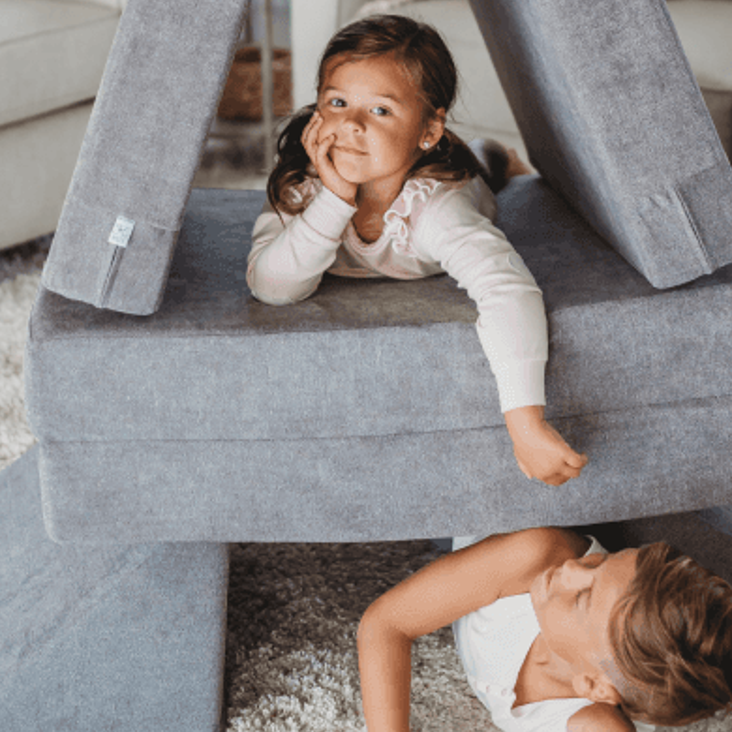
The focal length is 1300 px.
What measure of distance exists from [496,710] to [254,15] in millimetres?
2415

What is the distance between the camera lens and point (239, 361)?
1232 mm

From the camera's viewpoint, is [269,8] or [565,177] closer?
[565,177]

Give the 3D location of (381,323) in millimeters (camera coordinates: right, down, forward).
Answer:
(15, -41, 1244)

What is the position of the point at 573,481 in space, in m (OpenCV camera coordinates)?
(0.20, 0.11, 1.29)

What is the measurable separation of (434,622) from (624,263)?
419mm

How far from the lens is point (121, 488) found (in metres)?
1.26

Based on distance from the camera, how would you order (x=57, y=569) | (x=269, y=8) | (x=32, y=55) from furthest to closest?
(x=269, y=8)
(x=32, y=55)
(x=57, y=569)

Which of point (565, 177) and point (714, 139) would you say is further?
point (565, 177)

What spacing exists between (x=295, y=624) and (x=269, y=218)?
483mm

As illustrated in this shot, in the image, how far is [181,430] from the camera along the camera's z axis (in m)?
1.25

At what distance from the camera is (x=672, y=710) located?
1182 millimetres

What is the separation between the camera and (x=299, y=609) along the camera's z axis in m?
1.58

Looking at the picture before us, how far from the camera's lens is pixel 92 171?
1.18 meters

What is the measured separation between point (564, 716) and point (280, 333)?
0.46 meters

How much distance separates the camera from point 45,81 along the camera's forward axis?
7.96 feet

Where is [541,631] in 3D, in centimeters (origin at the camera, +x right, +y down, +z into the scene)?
(17, 26, 129)

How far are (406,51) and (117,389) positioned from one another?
0.45 metres

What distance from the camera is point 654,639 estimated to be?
1159mm

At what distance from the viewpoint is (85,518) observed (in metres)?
1.27

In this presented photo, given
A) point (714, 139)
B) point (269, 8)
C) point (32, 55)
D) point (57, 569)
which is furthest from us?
point (269, 8)

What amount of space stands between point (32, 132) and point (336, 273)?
1.30 metres
